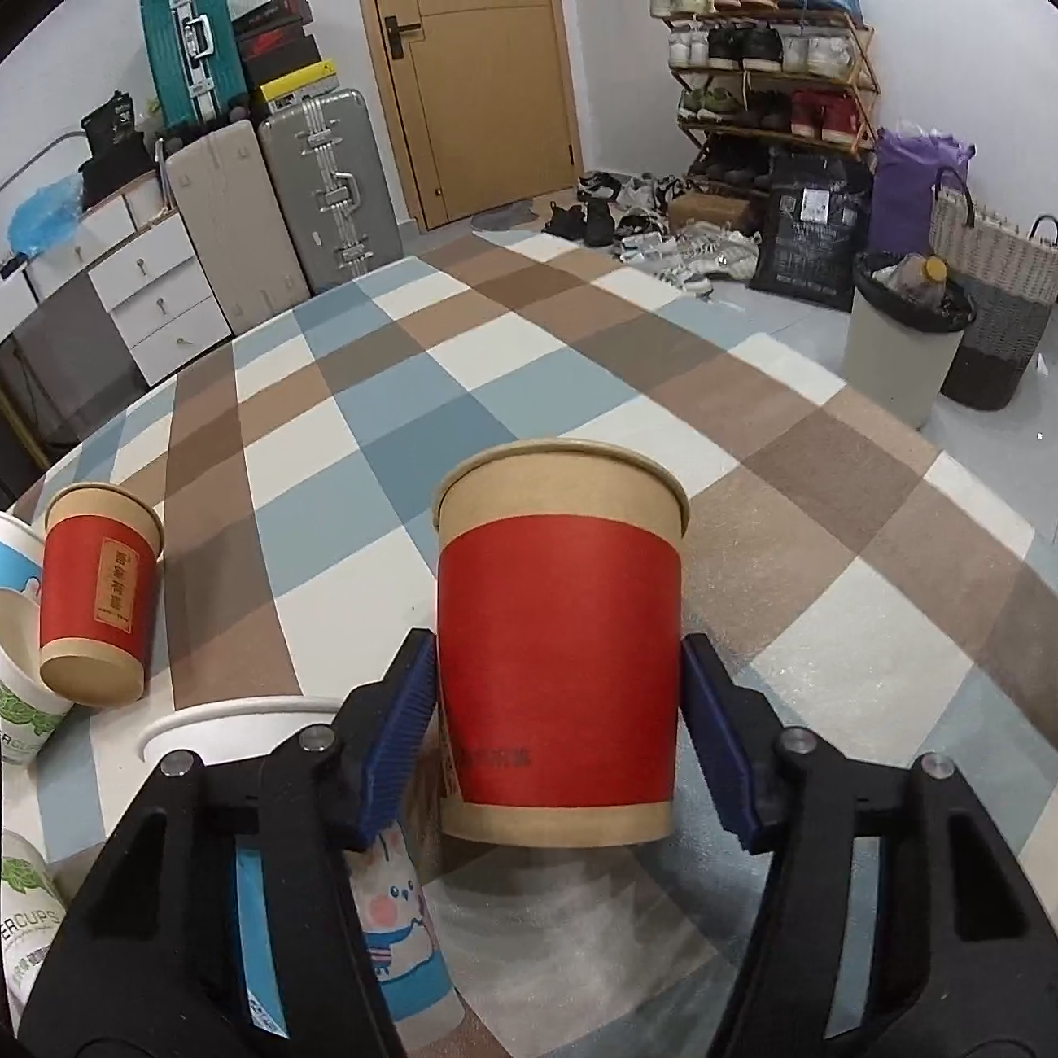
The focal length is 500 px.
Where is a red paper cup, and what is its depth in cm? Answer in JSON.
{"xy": [561, 652], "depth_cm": 9.3}
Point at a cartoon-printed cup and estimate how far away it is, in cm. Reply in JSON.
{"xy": [400, 920], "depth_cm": 7.4}
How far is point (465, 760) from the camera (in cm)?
9.1
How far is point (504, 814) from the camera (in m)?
0.08
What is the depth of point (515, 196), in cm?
212.2
